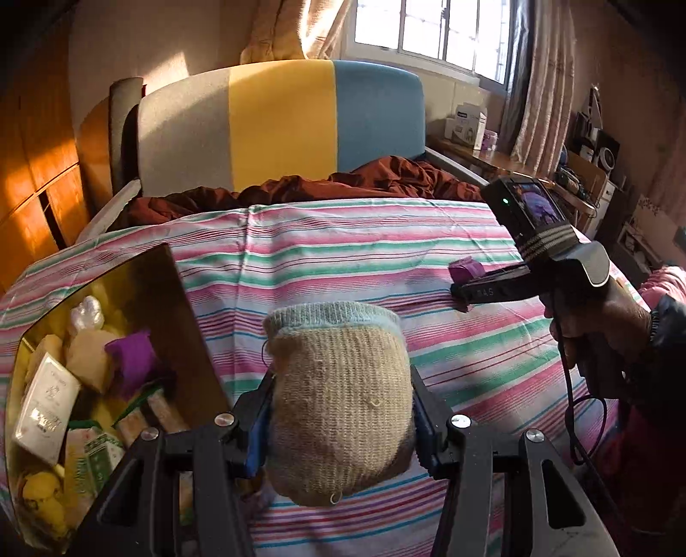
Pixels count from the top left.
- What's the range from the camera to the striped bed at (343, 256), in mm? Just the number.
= 327
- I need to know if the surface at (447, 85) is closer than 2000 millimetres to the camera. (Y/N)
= Y
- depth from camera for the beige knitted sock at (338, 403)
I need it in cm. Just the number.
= 7.8
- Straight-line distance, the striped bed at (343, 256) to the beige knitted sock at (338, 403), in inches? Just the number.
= 10.4
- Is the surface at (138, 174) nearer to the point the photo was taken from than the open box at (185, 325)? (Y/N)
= N
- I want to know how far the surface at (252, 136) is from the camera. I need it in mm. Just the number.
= 739
